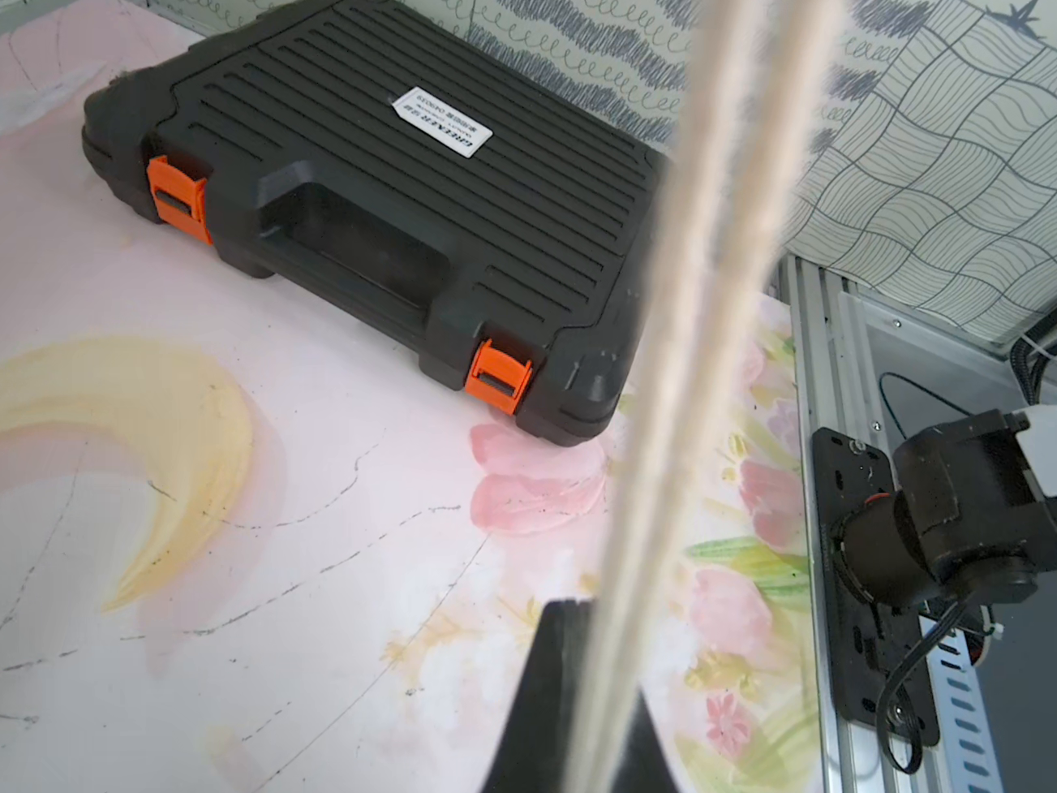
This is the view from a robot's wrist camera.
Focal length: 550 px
<question>I need the width of the black case located at (x=492, y=247). A rough figure will do.</question>
<answer>~346 mm</answer>
<question>Which is the more distant of the black case located at (x=492, y=247) and the white label?</question>
<answer>the white label</answer>
